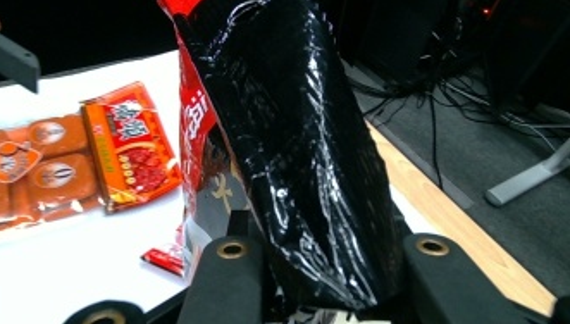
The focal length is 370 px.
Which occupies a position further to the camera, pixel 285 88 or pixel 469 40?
pixel 469 40

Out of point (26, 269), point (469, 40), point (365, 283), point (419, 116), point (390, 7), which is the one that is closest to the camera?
point (365, 283)

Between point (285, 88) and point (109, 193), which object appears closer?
point (285, 88)

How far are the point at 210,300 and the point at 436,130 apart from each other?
68.66 inches

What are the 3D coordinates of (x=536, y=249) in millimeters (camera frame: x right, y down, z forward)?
(872, 302, 1309)

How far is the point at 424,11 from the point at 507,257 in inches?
50.42

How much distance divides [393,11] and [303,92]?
1625mm

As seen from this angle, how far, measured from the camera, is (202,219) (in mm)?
162

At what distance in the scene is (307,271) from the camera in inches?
2.57

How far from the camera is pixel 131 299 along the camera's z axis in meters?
0.338

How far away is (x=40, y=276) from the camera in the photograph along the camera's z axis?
0.337 meters

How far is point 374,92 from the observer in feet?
5.668

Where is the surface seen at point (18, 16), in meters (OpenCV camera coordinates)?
(-0.693, -0.378, 0.946)

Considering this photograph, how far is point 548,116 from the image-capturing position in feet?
5.994

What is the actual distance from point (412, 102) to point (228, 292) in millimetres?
1833

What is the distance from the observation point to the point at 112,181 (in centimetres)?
40.2

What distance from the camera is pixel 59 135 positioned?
1.392 feet

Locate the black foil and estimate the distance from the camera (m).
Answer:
(300, 169), 0.073 m
